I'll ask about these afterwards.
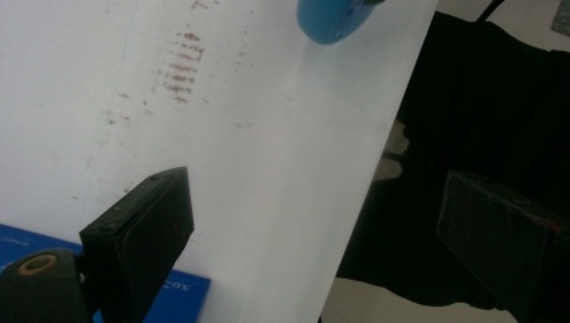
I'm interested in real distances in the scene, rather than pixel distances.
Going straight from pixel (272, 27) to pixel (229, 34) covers 5.0 cm.
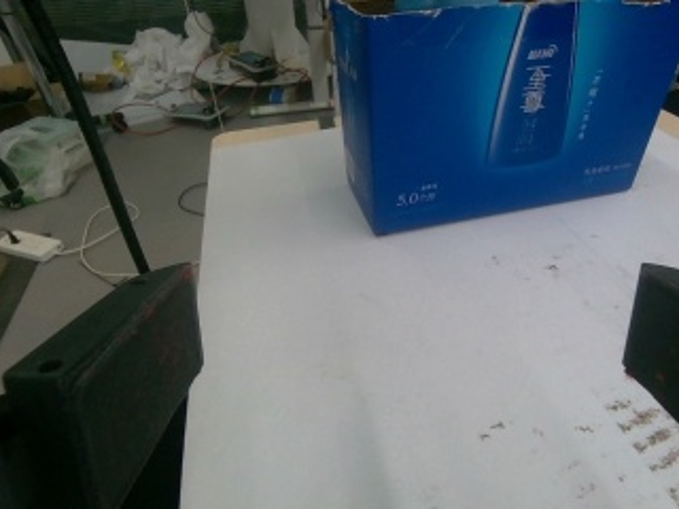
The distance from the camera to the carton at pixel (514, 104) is 34.6 cm.
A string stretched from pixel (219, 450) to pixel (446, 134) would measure 26.6 cm.
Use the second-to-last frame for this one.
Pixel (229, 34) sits 33.1 cm from the camera.
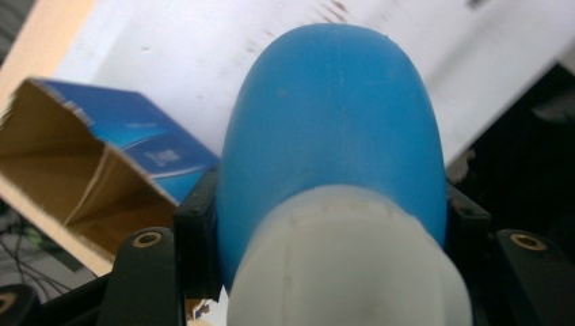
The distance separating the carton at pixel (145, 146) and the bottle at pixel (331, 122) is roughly 27.8 cm.
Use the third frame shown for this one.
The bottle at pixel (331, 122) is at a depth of 7.2 cm.
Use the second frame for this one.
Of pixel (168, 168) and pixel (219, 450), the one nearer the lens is pixel (219, 450).
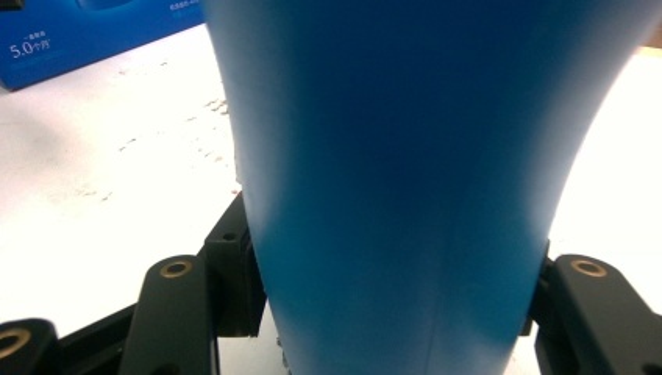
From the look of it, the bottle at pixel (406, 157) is 4.3 cm from the camera.
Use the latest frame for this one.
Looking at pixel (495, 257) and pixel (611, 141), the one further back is pixel (611, 141).
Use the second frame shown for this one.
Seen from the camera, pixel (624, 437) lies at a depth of 22.5 cm.
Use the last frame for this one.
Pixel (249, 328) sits 7.9 cm from the camera.
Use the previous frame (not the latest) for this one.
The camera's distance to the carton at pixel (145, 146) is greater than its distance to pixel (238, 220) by 22.8 cm.
